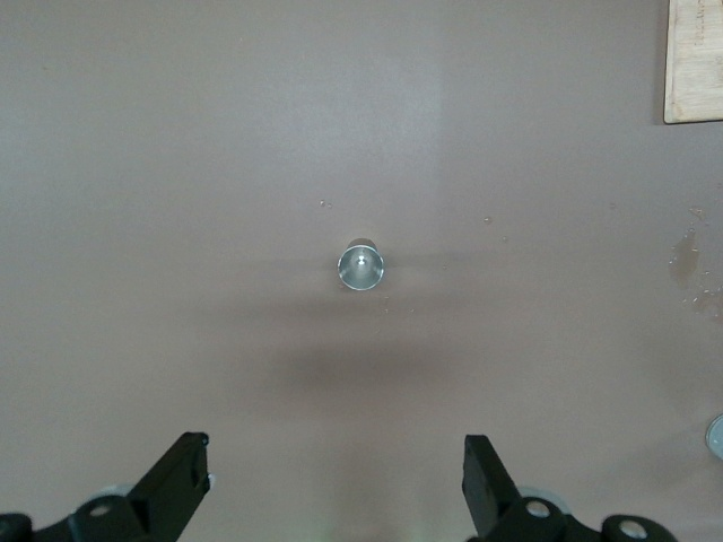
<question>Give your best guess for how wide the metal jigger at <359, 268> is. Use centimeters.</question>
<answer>That'd be about 5.6 centimeters.</answer>
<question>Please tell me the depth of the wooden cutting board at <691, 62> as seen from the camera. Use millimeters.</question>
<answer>I'd say 515 millimeters.</answer>
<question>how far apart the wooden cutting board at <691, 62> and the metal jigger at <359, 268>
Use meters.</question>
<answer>Just about 0.463 meters.</answer>
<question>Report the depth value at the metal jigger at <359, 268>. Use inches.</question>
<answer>It's 21.1 inches away.</answer>
